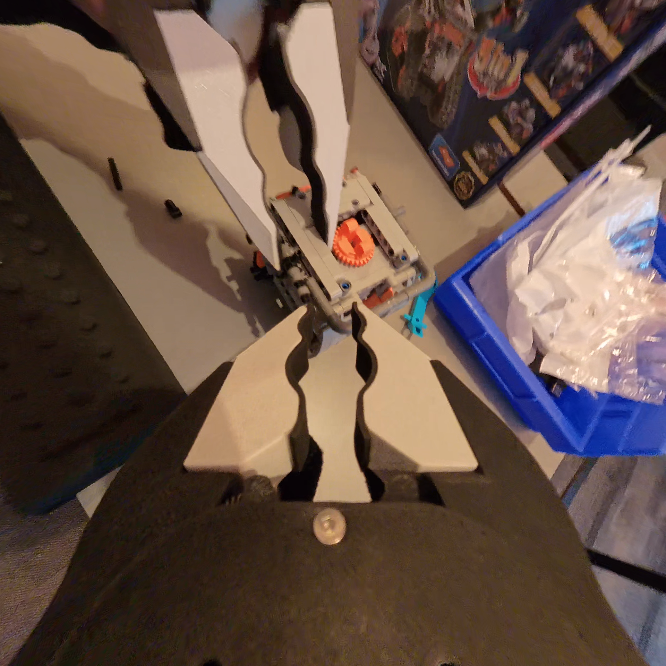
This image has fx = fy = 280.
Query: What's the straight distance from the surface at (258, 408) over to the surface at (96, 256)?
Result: 0.231 m.
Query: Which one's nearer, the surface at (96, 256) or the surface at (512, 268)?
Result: The surface at (96, 256).
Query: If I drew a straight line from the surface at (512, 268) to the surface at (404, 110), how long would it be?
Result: 0.290 m.
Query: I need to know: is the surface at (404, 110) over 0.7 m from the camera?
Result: No.
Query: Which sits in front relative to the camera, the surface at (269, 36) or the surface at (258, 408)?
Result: The surface at (258, 408).
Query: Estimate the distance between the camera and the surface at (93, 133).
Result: 0.248 m.
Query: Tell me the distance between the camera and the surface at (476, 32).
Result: 0.284 m.
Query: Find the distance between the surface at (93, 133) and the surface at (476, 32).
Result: 0.381 m.
